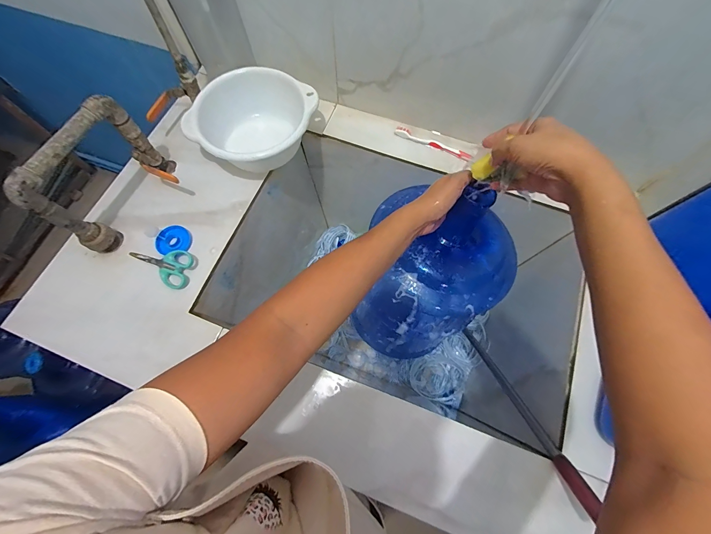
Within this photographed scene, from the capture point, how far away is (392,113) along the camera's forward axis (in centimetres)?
61.2

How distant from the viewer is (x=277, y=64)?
0.600 m

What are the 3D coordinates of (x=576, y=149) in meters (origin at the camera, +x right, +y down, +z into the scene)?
(0.187, -0.099, 0.258)

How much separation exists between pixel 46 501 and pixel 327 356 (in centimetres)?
70.2

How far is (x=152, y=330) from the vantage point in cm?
47.8

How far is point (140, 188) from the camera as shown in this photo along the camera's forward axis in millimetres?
577

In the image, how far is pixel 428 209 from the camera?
1.277 feet

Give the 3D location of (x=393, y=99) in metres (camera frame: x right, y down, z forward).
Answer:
(0.072, -0.320, 0.583)

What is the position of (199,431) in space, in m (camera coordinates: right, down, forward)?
(-0.106, 0.112, 0.207)

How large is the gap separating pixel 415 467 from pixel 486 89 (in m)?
0.587

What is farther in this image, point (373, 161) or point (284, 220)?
point (284, 220)

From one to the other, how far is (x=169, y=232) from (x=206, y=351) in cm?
36.6

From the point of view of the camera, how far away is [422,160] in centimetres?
61.3

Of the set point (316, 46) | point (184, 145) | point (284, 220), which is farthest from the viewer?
point (284, 220)

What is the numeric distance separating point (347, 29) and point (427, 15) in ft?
0.443

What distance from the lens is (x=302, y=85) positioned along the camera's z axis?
0.544 m

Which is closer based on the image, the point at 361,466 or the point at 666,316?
the point at 666,316

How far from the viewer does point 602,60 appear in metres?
0.415

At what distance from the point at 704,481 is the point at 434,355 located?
678mm

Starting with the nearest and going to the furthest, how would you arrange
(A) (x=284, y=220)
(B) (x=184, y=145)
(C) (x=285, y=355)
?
1. (C) (x=285, y=355)
2. (B) (x=184, y=145)
3. (A) (x=284, y=220)

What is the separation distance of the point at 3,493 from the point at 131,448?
0.164ft

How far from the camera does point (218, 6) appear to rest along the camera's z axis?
518 mm
